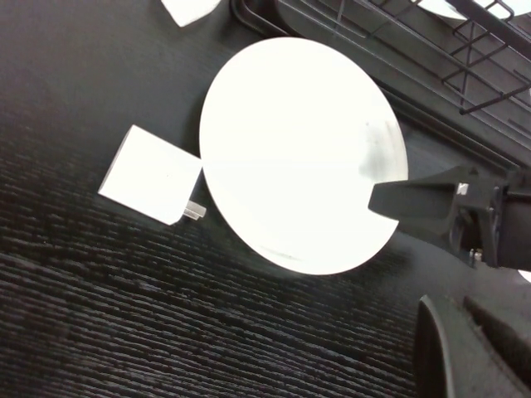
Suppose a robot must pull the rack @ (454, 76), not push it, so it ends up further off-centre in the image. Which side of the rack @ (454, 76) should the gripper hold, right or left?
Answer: right
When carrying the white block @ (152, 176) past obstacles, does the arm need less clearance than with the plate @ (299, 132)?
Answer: yes
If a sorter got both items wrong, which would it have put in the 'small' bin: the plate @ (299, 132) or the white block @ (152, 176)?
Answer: the plate
